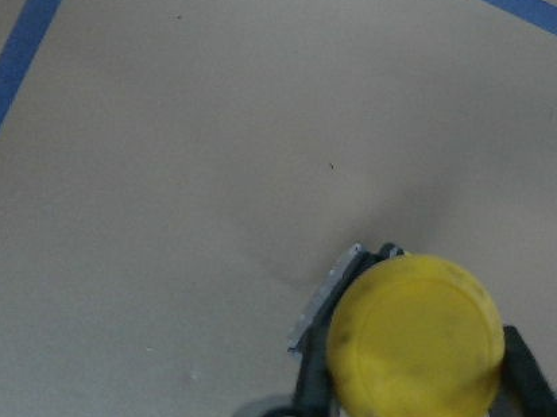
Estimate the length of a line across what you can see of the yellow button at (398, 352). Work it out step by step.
True size ≈ 3.9 cm
Edge pixels: (328, 352), (503, 352)
Size in pixels = 503 - 328 = 175 px
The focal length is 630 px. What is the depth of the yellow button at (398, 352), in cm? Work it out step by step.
Depth = focal length · true size / size in pixels = 630 · 3.9 / 175 = 14.0 cm
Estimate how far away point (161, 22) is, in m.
0.218
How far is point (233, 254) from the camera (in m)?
0.216
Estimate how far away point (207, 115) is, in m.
0.218
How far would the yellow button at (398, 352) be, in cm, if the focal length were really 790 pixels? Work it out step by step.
Depth = focal length · true size / size in pixels = 790 · 3.9 / 175 = 17.6 cm
